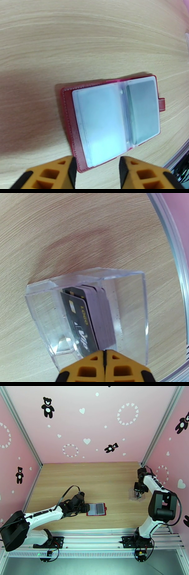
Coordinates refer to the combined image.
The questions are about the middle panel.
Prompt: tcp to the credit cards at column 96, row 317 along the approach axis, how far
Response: 1.3 centimeters

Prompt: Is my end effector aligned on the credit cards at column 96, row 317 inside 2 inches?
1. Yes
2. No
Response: 1

